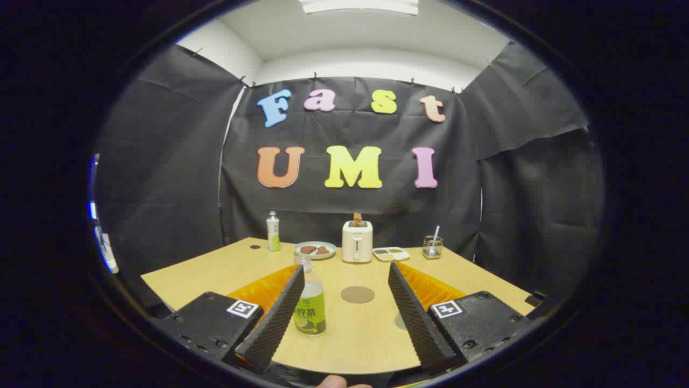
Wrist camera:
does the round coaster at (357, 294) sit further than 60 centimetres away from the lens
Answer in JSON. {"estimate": false}
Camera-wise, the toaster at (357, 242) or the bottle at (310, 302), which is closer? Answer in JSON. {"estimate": "bottle"}
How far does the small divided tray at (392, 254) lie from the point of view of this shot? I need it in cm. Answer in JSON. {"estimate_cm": 70.4}
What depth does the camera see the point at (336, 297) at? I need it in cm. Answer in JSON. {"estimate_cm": 38.1}
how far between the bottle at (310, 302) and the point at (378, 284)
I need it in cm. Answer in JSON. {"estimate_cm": 32.0}
